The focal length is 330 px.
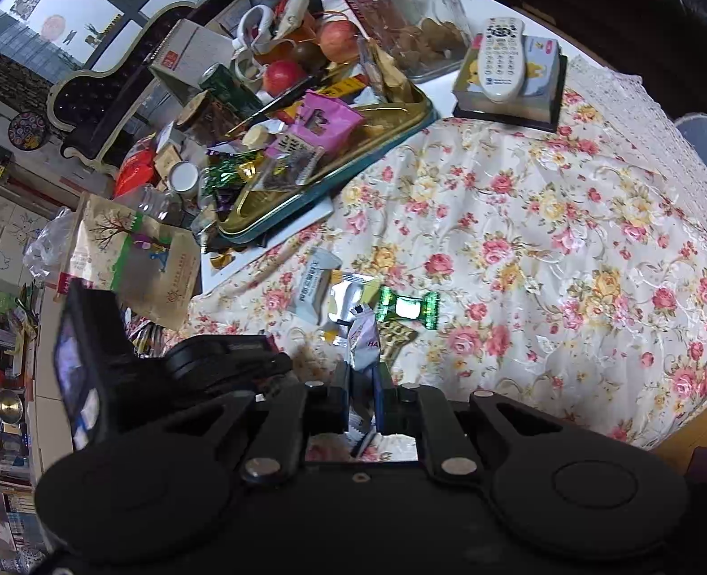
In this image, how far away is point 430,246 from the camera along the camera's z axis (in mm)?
308

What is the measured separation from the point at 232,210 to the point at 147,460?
0.362 m

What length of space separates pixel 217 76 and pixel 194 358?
0.494 m

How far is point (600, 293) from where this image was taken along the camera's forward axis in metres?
0.225

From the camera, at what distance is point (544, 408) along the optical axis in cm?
21.5

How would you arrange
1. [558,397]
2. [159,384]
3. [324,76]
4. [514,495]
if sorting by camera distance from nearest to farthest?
[514,495] → [159,384] → [558,397] → [324,76]

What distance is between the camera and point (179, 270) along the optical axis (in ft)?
1.466

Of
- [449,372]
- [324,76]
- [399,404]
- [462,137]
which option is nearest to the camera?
[399,404]

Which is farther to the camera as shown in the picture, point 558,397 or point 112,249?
point 112,249

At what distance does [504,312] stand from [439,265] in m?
0.076

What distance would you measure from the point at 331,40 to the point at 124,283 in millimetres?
486

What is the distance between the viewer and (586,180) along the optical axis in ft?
0.828

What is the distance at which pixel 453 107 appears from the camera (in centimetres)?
35.0

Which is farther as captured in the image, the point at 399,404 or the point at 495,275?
the point at 495,275

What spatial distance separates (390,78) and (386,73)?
11mm

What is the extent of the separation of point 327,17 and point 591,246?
28.95 inches

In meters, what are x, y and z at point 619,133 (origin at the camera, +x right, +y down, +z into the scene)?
(0.276, -0.162, 0.239)

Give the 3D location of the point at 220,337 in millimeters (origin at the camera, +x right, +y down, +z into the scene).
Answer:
(-80, 30, 190)

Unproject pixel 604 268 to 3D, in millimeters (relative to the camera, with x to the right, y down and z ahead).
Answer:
(215, -17, 227)

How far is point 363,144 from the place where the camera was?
1.121 ft

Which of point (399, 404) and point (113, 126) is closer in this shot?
point (399, 404)

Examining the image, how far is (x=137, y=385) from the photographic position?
137mm

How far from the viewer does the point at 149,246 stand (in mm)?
427
